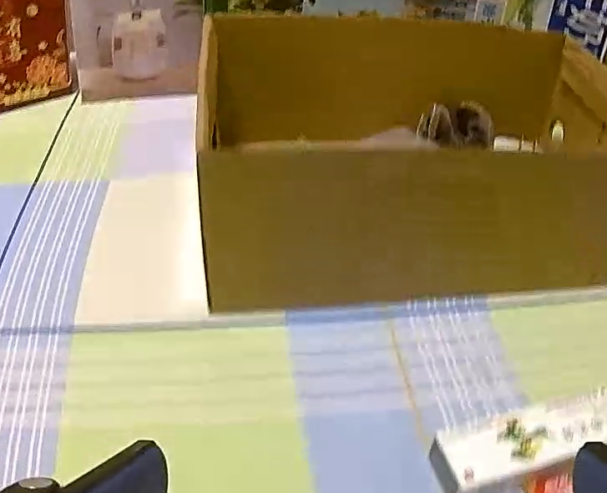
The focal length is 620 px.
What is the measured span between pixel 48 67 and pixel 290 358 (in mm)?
433

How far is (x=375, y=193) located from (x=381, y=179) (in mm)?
10

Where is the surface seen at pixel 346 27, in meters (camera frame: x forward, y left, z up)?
(0.510, -0.034, 0.187)

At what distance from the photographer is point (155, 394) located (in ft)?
1.21

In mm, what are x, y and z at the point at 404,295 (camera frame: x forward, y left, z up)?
(435, -71, -34)

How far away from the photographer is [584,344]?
16.36 inches

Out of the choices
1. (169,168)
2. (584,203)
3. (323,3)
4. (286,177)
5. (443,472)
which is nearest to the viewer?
(443,472)

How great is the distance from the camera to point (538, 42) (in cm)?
53.5

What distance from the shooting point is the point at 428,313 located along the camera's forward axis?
43.3cm

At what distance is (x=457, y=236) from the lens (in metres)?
0.40

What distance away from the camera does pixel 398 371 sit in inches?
15.49

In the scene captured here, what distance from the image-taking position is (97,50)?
59.9 centimetres

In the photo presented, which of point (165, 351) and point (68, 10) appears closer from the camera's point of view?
point (165, 351)

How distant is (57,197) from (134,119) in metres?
0.14

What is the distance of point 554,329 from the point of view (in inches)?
16.70

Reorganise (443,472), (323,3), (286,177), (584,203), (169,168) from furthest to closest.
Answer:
(323,3)
(169,168)
(584,203)
(286,177)
(443,472)

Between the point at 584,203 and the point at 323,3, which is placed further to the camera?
the point at 323,3

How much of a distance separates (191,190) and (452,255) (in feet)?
0.77

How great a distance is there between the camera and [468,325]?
42.5 centimetres

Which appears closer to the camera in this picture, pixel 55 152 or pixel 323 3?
pixel 55 152

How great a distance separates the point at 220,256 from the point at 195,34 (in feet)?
1.06

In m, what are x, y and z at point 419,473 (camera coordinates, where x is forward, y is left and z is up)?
(0.334, -0.065, -0.129)

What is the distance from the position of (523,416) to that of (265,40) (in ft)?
1.19
